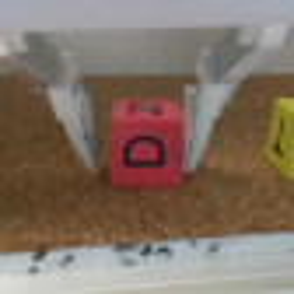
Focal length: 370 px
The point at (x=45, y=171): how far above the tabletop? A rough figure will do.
approximately 0.00 m

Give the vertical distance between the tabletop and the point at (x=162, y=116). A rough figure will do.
approximately 0.04 m

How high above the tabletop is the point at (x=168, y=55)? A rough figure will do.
approximately 0.02 m

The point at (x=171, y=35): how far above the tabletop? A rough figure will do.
approximately 0.04 m

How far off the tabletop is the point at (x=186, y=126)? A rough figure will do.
approximately 0.03 m

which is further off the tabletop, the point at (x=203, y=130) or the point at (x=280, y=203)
the point at (x=203, y=130)

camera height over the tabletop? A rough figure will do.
approximately 0.09 m

